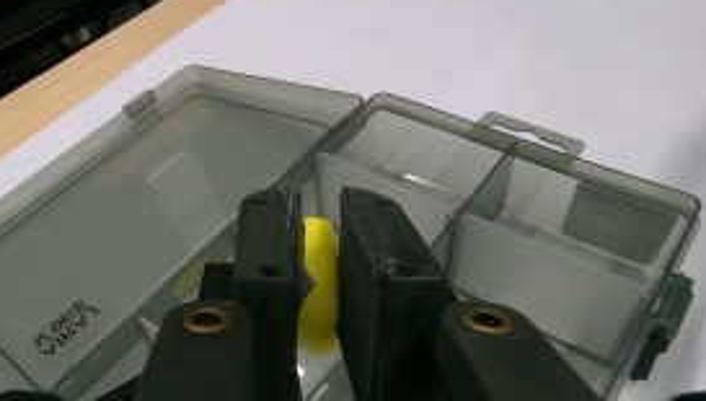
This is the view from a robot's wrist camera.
The real-world distance between point (x=384, y=303) and point (x=536, y=32) is approximately 32.7 cm.
The real-world distance between point (x=40, y=345) and point (x=562, y=195) is approximately 22.1 cm.
The real-world distance between point (x=536, y=89) and point (x=50, y=32) is approximately 95.4 cm.
The z-distance from the camera to point (x=536, y=32) is 36.6 cm.
Measured from the camera, point (x=50, y=32) is 97.8 cm away.
